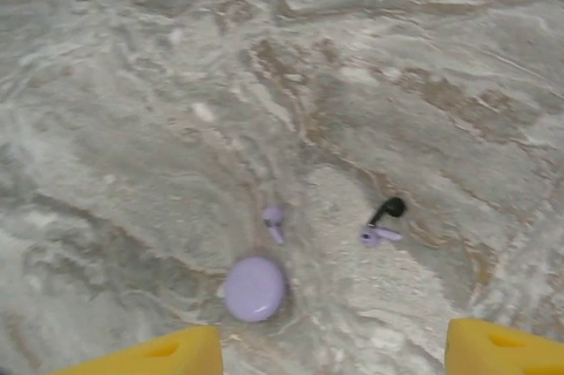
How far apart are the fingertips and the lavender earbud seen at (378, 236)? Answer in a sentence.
The fingertips are 264 millimetres from the lavender earbud seen at (378, 236).
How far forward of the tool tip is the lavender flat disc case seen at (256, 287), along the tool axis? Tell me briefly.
205 millimetres more.
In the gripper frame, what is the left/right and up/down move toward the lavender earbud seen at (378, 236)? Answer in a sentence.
To center the lavender earbud seen at (378, 236) on the tool axis, the gripper moves 37 millimetres right and 129 millimetres down.
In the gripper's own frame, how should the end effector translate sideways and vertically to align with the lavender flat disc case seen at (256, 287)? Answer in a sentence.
Aligning the claw with the lavender flat disc case seen at (256, 287) in the gripper's own frame takes 56 millimetres left and 161 millimetres down.
